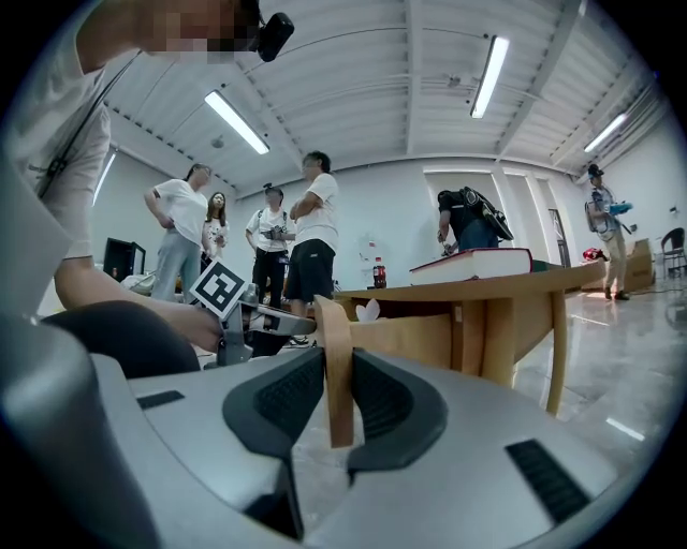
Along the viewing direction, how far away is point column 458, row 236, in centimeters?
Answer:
152.3 centimeters or so.
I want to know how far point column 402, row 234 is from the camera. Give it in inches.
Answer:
About 96.1 inches.
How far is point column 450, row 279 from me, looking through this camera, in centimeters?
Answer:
It's roughly 27.0 centimeters from the lens.
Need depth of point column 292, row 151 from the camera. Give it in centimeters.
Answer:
About 232.2 centimeters from the camera.
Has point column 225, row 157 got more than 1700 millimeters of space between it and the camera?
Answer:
Yes
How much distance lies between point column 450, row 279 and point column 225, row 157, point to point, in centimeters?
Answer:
Roughly 386.6 centimeters in a straight line.
